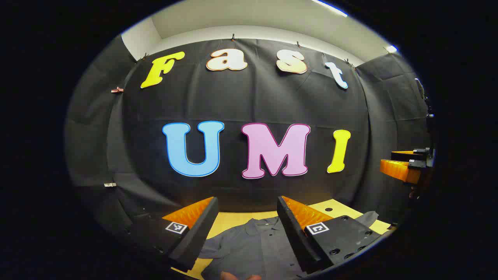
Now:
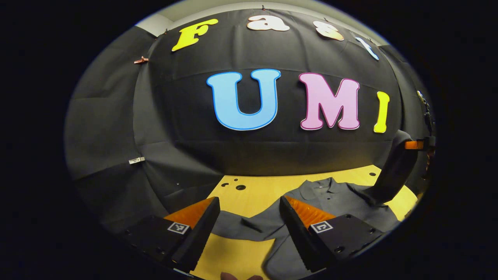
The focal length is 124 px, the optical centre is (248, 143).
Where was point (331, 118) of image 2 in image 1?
[274, 167]
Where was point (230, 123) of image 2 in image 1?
[181, 170]
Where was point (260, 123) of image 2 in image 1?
[204, 172]
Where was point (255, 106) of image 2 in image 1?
[200, 156]
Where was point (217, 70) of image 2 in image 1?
[171, 119]
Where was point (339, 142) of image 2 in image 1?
[283, 186]
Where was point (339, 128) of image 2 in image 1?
[283, 175]
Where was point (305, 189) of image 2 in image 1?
[249, 226]
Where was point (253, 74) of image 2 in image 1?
[199, 126]
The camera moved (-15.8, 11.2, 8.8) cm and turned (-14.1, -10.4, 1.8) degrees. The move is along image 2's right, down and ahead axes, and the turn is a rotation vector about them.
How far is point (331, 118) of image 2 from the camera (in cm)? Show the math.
Same point in image 1: (274, 167)
Lens distortion: too large to triangulate
Depth by eye ≈ 48.5 cm
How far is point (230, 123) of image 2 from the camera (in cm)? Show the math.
Same point in image 1: (181, 170)
Lens distortion: too large to triangulate
Depth by eye ≈ 55.5 cm
